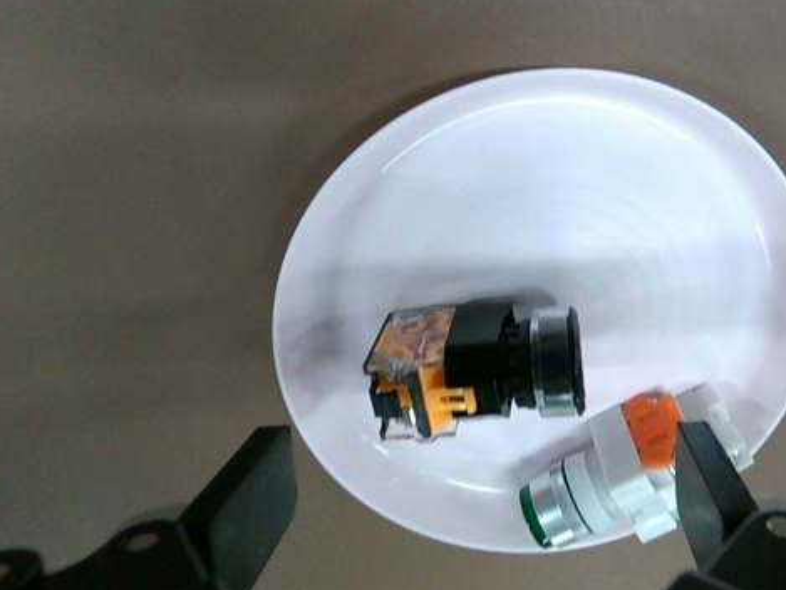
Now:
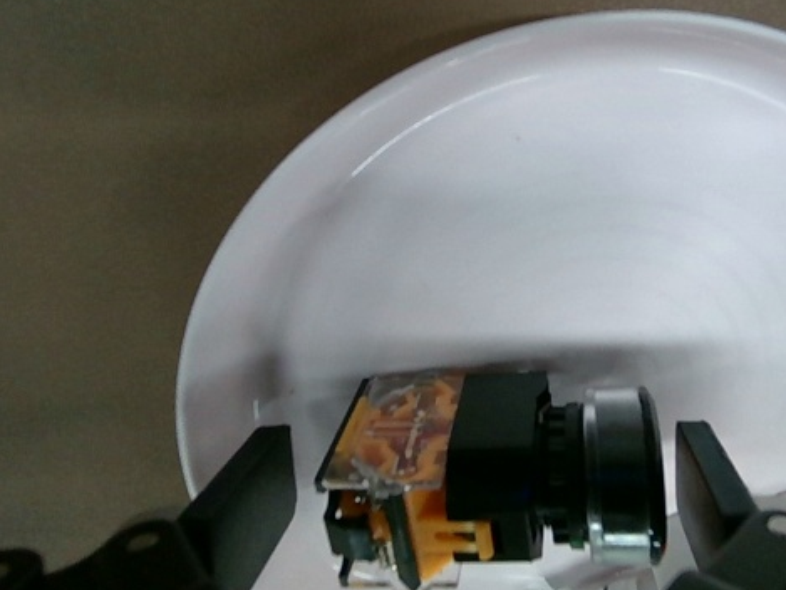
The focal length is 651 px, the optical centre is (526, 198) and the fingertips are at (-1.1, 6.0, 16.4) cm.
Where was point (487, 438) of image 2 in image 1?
[469, 339]
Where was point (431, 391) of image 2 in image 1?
[433, 318]
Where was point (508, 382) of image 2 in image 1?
[484, 309]
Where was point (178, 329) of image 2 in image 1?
[272, 278]
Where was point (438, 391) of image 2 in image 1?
[438, 317]
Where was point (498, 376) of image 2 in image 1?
[478, 305]
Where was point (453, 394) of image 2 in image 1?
[448, 318]
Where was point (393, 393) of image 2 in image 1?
[408, 320]
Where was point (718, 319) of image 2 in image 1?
[627, 262]
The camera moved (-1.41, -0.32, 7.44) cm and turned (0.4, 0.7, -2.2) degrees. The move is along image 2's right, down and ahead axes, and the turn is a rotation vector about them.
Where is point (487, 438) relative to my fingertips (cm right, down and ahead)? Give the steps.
Match in image 1: (469, 339)
Lens distortion: small
Corrected for the turn = (469, 339) rotated by (-0.4, -0.7, 2.2) degrees = (455, 341)
Disparity in y = 341 − 438 = -97 px
Pixels from centre = 341 − 198 = 143 px
Depth = (focal length × move down − pixels from centre × move ahead) ÷ disparity = (651 × (-0.32) − 143 × 7.44) ÷ (-97) = (-208.32 − 1063.92) ÷ (-97) = -1272.24 ÷ (-97) = 13.1 cm
Right of the camera = (x − centre x) × depth ÷ focal length = (487 − 526) × 13.1 ÷ 651 = -0.8 cm
Down from the camera = (y − centre y) × depth ÷ focal length = (438 − 198) × 13.1 ÷ 651 = 4.8 cm
From the fingertips = (right, down, depth) − fingertips = (-0.8, 4.8, 13.1) − (-1.1, 6.0, 16.4) = (0.3, -1.2, -3.3) cm
Between the fingers? maybe
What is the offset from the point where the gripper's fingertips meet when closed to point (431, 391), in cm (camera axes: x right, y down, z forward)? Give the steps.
Match in image 1: (433, 318)
Lens distortion: small
Corrected for the turn = (433, 318) rotated by (-0.4, -0.7, 2.2) degrees = (420, 319)
Disparity in y = 319 − 391 = -72 px
Pixels from centre = 319 − 198 = 121 px
Depth = (focal length × move down − pixels from centre × move ahead) ÷ disparity = (651 × (-0.32) − 121 × 7.44) ÷ (-72) = (-208.32 − 900.24) ÷ (-72) = -1108.56 ÷ (-72) = 15.4 cm
Right of the camera = (x − centre x) × depth ÷ focal length = (431 − 526) × 15.4 ÷ 651 = -2.2 cm
Down from the camera = (y − centre y) × depth ÷ focal length = (391 − 198) × 15.4 ÷ 651 = 4.6 cm
From the fingertips = (right, down, depth) − fingertips = (-2.2, 4.6, 15.4) − (-1.1, 6.0, 16.4) = (-1.1, -1.4, -1.0) cm
Between the fingers? maybe
